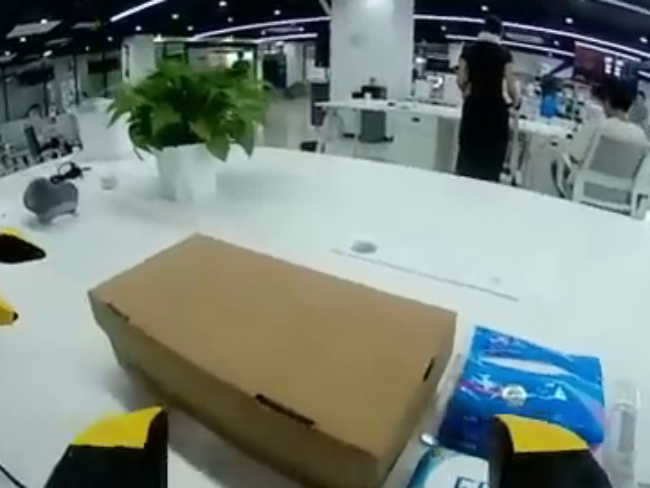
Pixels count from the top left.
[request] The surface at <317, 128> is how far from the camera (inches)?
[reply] 199.9 inches
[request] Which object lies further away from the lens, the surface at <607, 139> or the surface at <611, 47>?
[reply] the surface at <611, 47>
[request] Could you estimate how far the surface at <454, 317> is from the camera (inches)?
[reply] 11.4 inches
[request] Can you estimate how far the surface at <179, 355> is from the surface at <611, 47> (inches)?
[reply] 292.4 inches
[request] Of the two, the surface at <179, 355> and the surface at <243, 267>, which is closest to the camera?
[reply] the surface at <179, 355>
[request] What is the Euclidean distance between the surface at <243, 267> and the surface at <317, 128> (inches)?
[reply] 196.3 inches
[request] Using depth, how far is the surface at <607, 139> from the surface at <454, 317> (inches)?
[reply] 84.0 inches
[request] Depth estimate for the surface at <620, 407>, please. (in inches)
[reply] 10.7 inches
